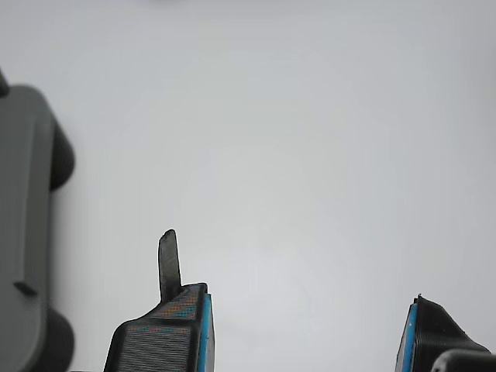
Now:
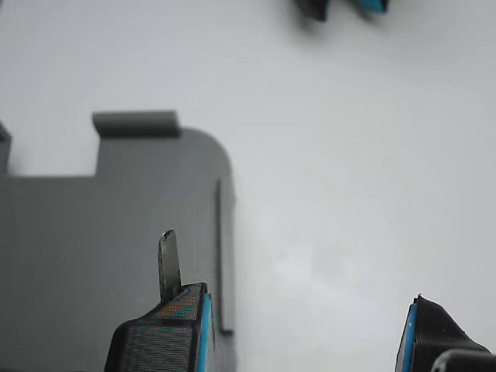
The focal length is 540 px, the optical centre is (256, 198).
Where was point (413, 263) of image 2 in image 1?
[284, 197]
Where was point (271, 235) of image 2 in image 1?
[116, 185]
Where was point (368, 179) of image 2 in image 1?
[225, 113]
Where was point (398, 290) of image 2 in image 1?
[268, 230]
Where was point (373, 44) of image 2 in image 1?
out of view
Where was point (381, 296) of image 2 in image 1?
[246, 239]
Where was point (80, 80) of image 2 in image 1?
out of view
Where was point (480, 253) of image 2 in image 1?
[374, 178]
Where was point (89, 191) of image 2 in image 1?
out of view
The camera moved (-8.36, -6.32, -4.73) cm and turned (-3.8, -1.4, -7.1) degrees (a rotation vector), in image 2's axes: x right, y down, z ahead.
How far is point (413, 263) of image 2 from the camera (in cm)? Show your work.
Same point in image 1: (284, 197)
Lens distortion: too large to triangulate
Depth ≈ 35.4 cm
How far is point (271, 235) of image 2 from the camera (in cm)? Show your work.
Same point in image 1: (116, 185)
Lens distortion: too large to triangulate
Depth ≈ 36.1 cm
